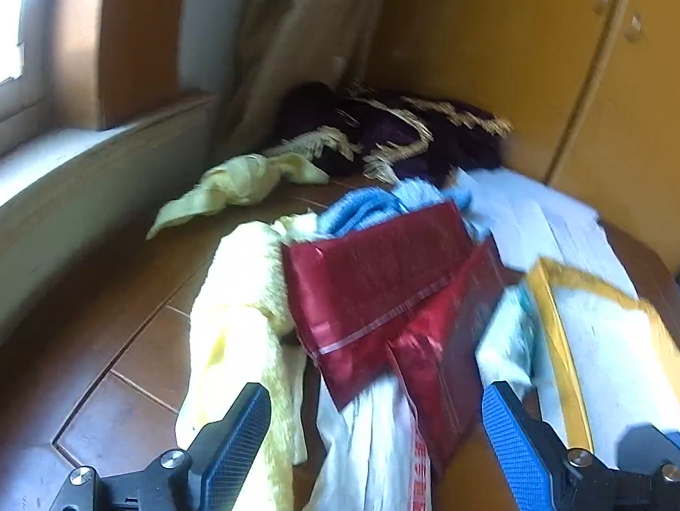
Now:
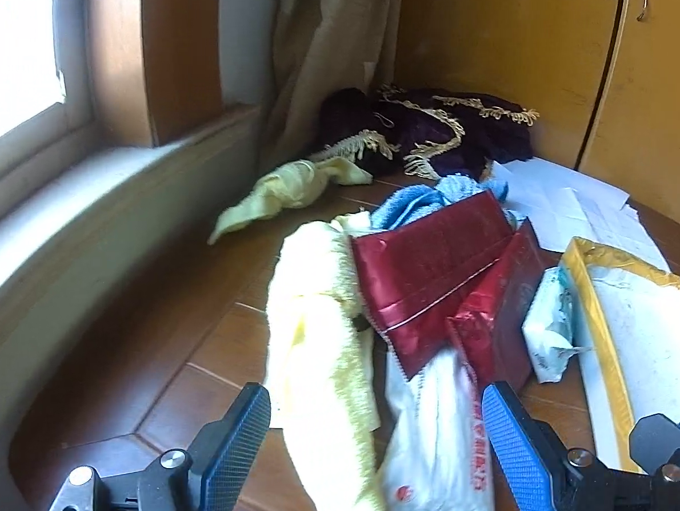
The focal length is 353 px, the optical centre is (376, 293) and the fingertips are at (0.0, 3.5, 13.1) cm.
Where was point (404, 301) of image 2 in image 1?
[339, 319]
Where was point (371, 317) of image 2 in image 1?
[300, 336]
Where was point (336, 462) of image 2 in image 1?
[251, 503]
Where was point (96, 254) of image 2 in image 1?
[31, 242]
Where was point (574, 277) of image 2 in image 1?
[536, 299]
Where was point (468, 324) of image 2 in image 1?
[412, 351]
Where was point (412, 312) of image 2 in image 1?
[348, 332]
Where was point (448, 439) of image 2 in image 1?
[382, 479]
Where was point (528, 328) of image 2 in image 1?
[482, 355]
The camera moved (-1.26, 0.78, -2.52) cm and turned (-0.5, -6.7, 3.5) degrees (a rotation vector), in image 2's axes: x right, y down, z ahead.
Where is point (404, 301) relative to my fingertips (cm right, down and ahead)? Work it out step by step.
Same point in image 1: (339, 319)
Lens distortion: small
Without the rotation = (339, 319) rotated by (0.5, 6.7, -3.5) degrees = (382, 317)
Disparity in x = 382 - 404 = -22 px
Pixels from centre = 382 - 376 = 6 px
Depth = (focal length * move right - pixels from centre * move ahead) / disparity = (353 * (-1.26) - 6 * (-2.52)) / (-22) = (-444.78 - (-15.12)) / (-22) = -429.66 / (-22) = 19.5 cm
Right of the camera = (x - centre x) * depth / focal length = (404 - 376) * 19.5 / 353 = 1.5 cm
Down from the camera = (y - centre y) * depth / focal length = (301 - 293) * 19.5 / 353 = 0.4 cm
Offset = (right, down, depth) - fingertips = (1.5, 0.4, 19.5) - (0.0, 3.5, 13.1) = (1.5, -3.1, 6.4) cm
If I closed now, would that point be between the fingertips? no
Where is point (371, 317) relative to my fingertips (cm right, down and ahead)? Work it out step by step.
Same point in image 1: (300, 336)
Lens distortion: small
Without the rotation = (300, 336) rotated by (0.5, 6.7, -3.5) degrees = (345, 335)
Disparity in x = 345 - 371 = -26 px
Pixels from centre = 345 - 376 = -31 px
Depth = (focal length * move right - pixels from centre * move ahead) / disparity = (353 * (-1.26) - (-31) * (-2.52)) / (-26) = (-444.78 - 78.12) / (-26) = -522.9 / (-26) = 20.1 cm
Right of the camera = (x - centre x) * depth / focal length = (371 - 376) * 20.1 / 353 = -0.3 cm
Down from the camera = (y - centre y) * depth / focal length = (317 - 293) * 20.1 / 353 = 1.4 cm
Offset = (right, down, depth) - fingertips = (-0.3, 1.4, 20.1) - (0.0, 3.5, 13.1) = (-0.3, -2.1, 7.0) cm
If I closed now, would that point be between the fingertips? no
